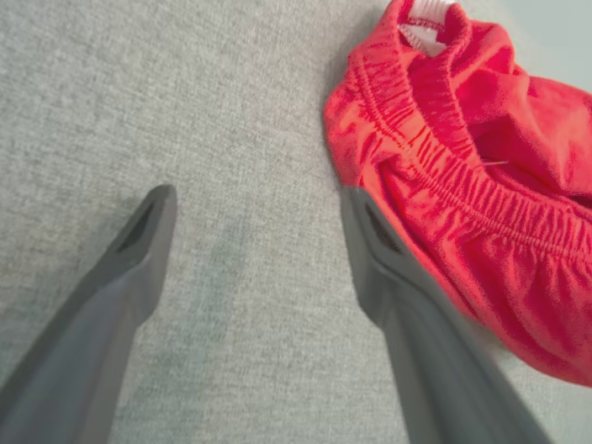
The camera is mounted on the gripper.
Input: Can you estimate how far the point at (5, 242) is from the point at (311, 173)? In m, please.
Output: Close to 0.099 metres.
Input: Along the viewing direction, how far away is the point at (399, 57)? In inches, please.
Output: It's roughly 6.0 inches from the lens.
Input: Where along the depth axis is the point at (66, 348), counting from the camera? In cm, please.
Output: Somewhere near 6.2 centimetres.
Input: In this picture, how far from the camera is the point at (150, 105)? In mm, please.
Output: About 109 millimetres.
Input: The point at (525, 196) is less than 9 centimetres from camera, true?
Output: Nope.
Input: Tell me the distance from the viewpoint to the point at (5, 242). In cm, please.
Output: The camera is 8.4 centimetres from the point at (5, 242).
